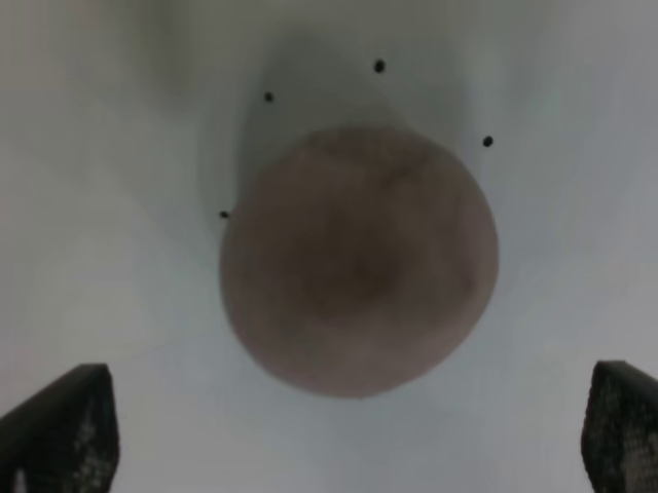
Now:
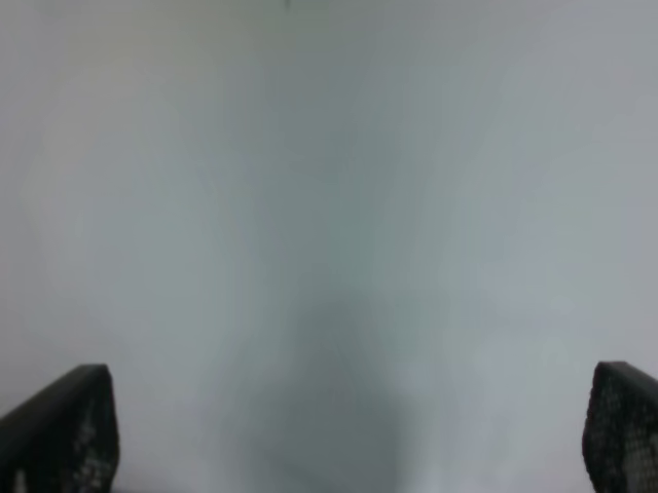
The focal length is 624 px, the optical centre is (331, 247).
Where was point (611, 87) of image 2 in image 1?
out of view
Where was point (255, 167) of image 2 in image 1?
out of view
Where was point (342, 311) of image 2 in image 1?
out of view
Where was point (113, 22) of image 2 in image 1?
[108, 350]
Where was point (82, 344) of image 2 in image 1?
out of view
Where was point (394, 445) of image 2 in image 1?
out of view
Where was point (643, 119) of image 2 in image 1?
out of view
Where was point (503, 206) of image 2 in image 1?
out of view
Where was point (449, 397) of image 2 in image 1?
out of view
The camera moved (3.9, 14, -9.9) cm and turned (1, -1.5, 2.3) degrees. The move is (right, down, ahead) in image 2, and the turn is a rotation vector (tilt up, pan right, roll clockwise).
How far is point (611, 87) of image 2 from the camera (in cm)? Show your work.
In image 1: out of view, so can't triangulate
Depth: about 29.1 cm
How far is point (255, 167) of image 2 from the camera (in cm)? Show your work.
In image 1: out of view, so can't triangulate
Depth: about 30.6 cm
